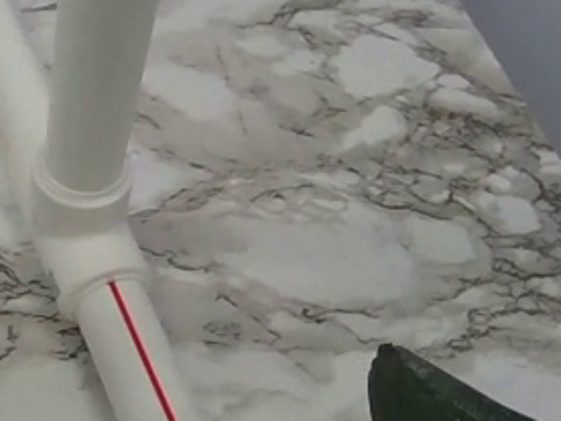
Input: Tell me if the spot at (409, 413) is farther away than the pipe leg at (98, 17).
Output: no
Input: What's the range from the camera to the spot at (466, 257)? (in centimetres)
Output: 34.9
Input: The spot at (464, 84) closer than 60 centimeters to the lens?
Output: yes
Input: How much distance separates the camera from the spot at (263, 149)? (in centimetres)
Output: 35.1
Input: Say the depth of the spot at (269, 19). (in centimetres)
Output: 40.5
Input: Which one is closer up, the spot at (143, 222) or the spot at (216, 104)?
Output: spot at (143, 222)
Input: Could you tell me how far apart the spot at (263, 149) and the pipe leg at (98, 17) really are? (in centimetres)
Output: 16.2
